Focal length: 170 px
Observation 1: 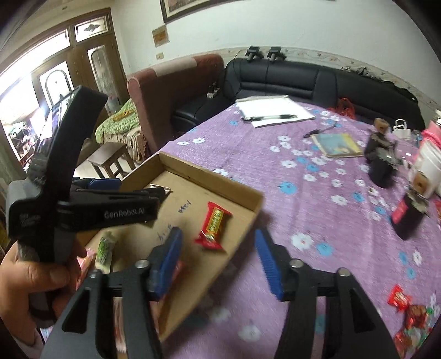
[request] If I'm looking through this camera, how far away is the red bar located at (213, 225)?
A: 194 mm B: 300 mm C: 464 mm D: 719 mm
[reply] A: 194 mm
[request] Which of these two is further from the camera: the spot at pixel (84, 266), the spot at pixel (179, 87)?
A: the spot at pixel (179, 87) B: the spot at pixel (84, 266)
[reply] A: the spot at pixel (179, 87)
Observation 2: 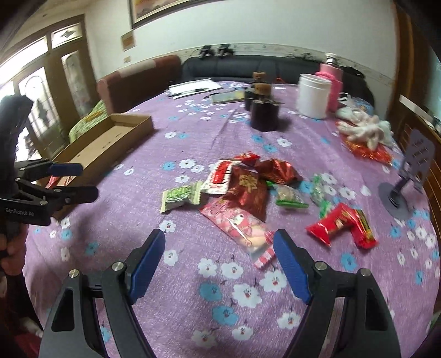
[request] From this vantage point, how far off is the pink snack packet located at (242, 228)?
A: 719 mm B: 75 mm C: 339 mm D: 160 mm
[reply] D: 160 mm
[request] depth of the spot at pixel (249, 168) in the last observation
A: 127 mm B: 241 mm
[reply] B: 241 mm
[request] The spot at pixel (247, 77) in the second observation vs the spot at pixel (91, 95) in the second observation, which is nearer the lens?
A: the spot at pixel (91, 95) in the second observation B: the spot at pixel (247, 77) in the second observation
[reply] B: the spot at pixel (247, 77) in the second observation
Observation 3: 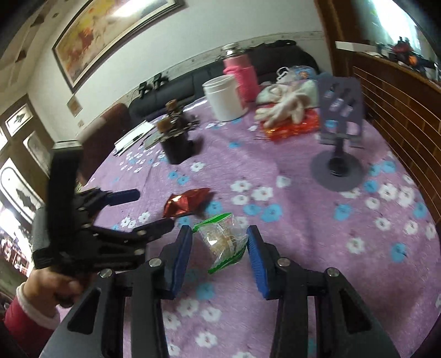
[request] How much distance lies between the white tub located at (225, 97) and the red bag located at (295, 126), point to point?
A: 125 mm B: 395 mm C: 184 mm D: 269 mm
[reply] C: 184 mm
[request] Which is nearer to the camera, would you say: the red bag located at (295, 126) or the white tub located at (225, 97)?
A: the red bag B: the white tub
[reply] A: the red bag
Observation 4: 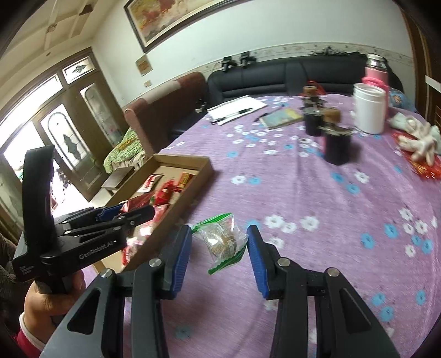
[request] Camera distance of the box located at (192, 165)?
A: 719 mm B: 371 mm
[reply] B: 371 mm
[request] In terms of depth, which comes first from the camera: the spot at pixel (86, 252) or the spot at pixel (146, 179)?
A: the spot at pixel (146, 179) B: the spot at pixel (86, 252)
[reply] B: the spot at pixel (86, 252)
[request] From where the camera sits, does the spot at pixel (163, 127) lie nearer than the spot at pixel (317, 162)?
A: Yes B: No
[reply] B: No
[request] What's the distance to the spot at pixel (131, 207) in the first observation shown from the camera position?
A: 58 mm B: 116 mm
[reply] B: 116 mm
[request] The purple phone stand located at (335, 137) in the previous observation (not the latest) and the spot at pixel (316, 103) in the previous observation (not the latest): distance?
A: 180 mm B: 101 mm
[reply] A: 180 mm
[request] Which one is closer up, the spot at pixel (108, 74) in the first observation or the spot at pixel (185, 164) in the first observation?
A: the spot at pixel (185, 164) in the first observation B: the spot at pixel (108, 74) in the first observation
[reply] A: the spot at pixel (185, 164) in the first observation
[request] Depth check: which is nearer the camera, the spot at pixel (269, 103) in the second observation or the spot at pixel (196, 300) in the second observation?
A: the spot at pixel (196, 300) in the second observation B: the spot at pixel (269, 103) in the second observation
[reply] A: the spot at pixel (196, 300) in the second observation
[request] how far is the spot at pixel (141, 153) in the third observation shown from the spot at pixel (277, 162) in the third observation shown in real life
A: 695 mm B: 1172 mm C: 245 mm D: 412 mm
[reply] D: 412 mm
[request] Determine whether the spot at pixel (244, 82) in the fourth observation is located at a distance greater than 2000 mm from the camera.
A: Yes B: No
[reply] B: No
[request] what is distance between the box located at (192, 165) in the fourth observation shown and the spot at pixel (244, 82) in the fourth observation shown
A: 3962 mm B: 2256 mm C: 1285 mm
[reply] C: 1285 mm
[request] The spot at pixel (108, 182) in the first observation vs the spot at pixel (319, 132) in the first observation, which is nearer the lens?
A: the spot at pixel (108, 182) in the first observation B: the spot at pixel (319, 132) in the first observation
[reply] A: the spot at pixel (108, 182) in the first observation
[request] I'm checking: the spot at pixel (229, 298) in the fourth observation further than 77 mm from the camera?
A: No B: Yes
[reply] B: Yes
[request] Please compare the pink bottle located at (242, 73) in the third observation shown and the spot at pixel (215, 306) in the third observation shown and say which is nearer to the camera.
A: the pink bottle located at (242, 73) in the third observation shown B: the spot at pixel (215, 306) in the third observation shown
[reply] B: the spot at pixel (215, 306) in the third observation shown
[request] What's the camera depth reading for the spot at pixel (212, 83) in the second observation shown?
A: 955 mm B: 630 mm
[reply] B: 630 mm
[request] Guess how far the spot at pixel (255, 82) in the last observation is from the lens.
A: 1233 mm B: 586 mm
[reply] A: 1233 mm
